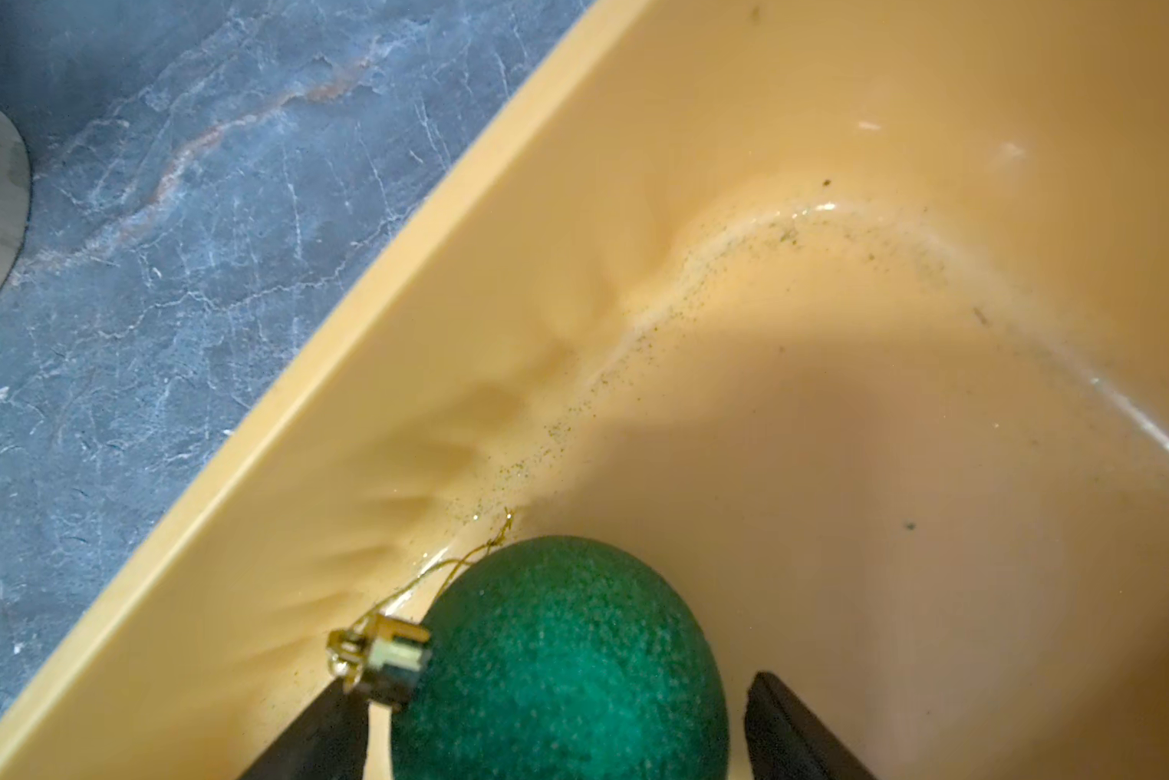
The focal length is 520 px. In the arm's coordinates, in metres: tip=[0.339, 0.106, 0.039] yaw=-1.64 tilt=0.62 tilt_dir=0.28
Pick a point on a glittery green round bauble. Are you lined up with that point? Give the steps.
Glittery green round bauble: pixel (563, 726)
Where the gripper would land if lowered straight down: (562, 716)
Offset right in the image ≈ 0.005 m
Offset up in the image ≈ 0.008 m
Image right, in the arm's axes = (cos(yaw), sin(yaw)) = (cos(-1.64), sin(-1.64)) = (-0.069, -0.998)
Image up, in the arm's axes = (-sin(yaw), cos(yaw)) = (0.998, -0.069)
Move = offset right × image right + offset up × image up = 0.005 × (-0.069, -0.998) + 0.008 × (0.998, -0.069) = (0.008, -0.006) m
Goal = tip + move = (0.339, 0.106) + (0.008, -0.006) = (0.347, 0.100) m
Distance to move = √(0.008² + (-0.006)²) = 0.010 m
Lined up (within 0.02 m)? 0.010 < 0.02, so yes
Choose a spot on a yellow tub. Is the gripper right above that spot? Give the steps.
Yellow tub: pixel (839, 304)
Where the gripper would land if lowered straight down: (562, 716)
Offset right in the image ≈ 0.057 m
Offset up in the image ≈ 0.077 m
Image right, in the arm's axes = (cos(yaw), sin(yaw)) = (cos(-1.64), sin(-1.64)) = (-0.069, -0.998)
Image up, in the arm's axes = (-sin(yaw), cos(yaw)) = (0.998, -0.069)
Move = offset right × image right + offset up × image up = 0.057 × (-0.069, -0.998) + 0.077 × (0.998, -0.069) = (0.073, -0.062) m
Goal = tip + move = (0.339, 0.106) + (0.073, -0.062) = (0.412, 0.044) m
Distance to move = √(0.073² + (-0.062)²) = 0.096 m
Lined up (within 0.02 m)? 0.096 ≥ 0.02, so no
